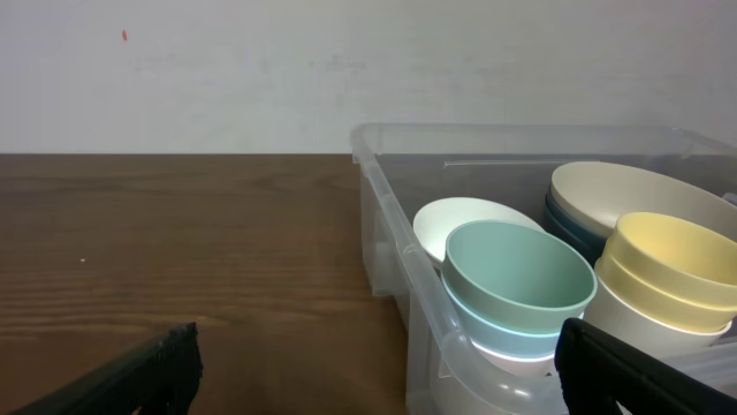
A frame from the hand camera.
Prompt: When you look at this photo, can you tell me which of the two, the point at <715, 178> or the point at <620, 356>, is positioned farther away from the camera that took it?
Response: The point at <715, 178>.

Prompt: When you look at this photo, can you tell me which of the two, the point at <485, 214> or the point at <331, 59>, is positioned farther away from the camera that took it?
Response: The point at <331, 59>.

Prompt: When you look at this photo, can you tell me which of the two, the point at <212, 188> or the point at <362, 340>, is positioned farther away from the camera that took it?
Response: The point at <212, 188>.

Prompt: Estimate depth: the point at <204, 360>.
Response: About 277 mm.

